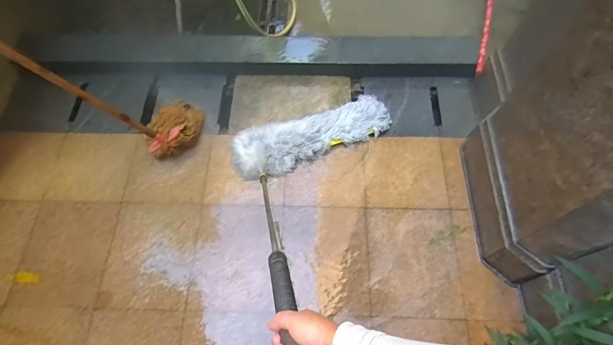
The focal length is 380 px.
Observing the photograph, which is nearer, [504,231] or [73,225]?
[504,231]

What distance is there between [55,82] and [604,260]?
5.251ft

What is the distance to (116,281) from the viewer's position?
4.209ft

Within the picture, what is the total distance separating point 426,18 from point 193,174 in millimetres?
1515

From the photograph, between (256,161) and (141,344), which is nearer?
(141,344)

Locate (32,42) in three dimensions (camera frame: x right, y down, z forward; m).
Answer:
(-1.265, -0.598, 1.744)

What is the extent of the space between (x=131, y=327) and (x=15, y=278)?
1.462 feet

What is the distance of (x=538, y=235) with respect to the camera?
1.012 m

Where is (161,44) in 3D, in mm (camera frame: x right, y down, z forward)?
(-669, -588, 1745)

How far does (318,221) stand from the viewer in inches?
53.29

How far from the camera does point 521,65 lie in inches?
49.74

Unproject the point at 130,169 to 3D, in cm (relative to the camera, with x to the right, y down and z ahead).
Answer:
(-71.5, -1.4, 153.3)

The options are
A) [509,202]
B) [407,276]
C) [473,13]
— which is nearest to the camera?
[509,202]

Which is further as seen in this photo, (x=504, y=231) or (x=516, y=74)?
(x=516, y=74)

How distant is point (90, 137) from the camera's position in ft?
4.873

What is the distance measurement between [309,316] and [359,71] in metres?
1.319

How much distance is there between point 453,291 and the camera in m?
1.241

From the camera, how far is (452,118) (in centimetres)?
156.2

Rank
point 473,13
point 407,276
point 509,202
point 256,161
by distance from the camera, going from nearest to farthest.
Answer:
point 509,202 → point 407,276 → point 256,161 → point 473,13

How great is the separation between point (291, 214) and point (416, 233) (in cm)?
44.2

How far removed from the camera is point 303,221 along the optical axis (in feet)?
4.428

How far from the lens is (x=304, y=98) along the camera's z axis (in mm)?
1627

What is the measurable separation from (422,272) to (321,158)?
53.8cm
